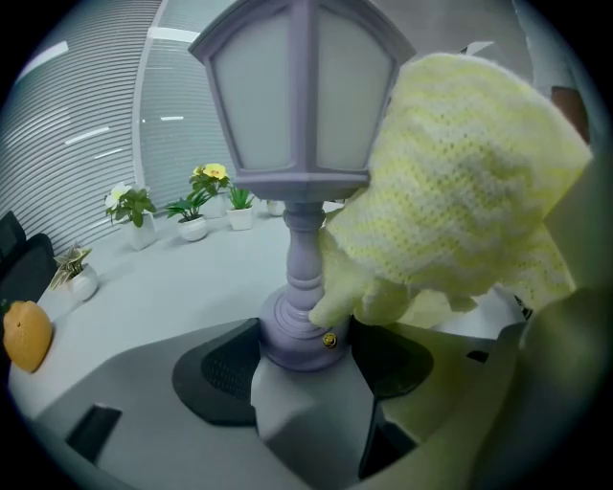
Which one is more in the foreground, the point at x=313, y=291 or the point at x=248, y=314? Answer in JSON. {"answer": "point at x=313, y=291"}
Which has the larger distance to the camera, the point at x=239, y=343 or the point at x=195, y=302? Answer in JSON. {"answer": "point at x=195, y=302"}
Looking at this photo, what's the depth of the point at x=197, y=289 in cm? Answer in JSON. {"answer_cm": 14.1}
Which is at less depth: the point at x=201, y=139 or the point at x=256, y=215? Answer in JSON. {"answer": "point at x=256, y=215"}
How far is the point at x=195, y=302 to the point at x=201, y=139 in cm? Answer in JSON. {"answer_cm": 78.7}
